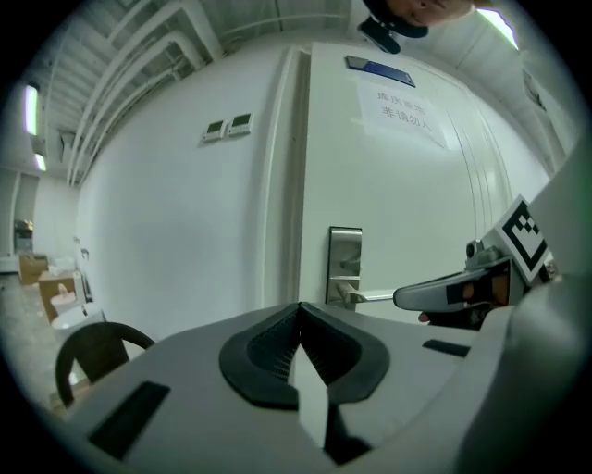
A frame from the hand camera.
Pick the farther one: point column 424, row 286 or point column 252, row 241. point column 252, row 241
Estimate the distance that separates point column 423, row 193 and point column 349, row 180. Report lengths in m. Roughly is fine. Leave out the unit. 0.20
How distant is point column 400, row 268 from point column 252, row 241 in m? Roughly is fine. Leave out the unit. 0.37
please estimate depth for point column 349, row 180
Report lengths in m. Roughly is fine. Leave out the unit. 0.30
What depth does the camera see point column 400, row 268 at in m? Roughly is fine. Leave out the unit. 0.28
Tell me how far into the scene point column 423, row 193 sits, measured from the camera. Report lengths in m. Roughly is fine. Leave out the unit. 0.28
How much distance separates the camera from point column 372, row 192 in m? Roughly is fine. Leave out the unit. 0.29
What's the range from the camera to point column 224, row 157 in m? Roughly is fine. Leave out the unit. 0.39
